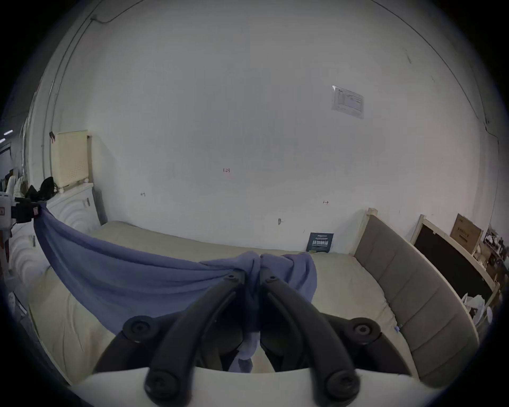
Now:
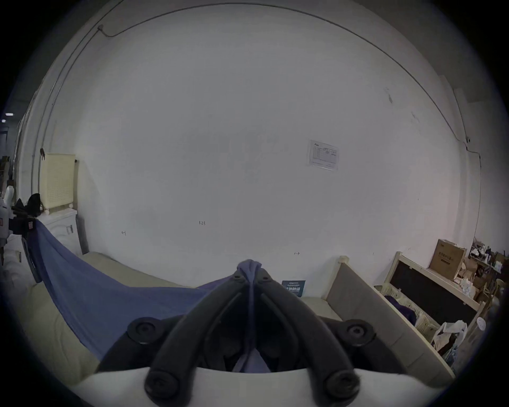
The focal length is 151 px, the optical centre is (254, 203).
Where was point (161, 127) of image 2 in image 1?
[177, 82]
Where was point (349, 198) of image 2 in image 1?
[375, 147]
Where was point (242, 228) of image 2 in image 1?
[269, 173]
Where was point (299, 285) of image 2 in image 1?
[328, 239]
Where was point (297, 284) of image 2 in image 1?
[325, 237]
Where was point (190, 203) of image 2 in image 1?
[212, 151]
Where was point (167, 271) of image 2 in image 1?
[189, 228]
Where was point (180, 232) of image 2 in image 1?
[203, 183]
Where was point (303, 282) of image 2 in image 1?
[331, 235]
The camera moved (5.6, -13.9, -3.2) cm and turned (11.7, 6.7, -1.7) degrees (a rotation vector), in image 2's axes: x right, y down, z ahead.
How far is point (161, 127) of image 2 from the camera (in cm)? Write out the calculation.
Same point in image 1: (177, 82)
Lens distortion: too large to triangulate
Estimated depth ≈ 74.6 cm
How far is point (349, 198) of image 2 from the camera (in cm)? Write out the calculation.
Same point in image 1: (375, 147)
Lens distortion: too large to triangulate
Estimated depth ≈ 89.0 cm
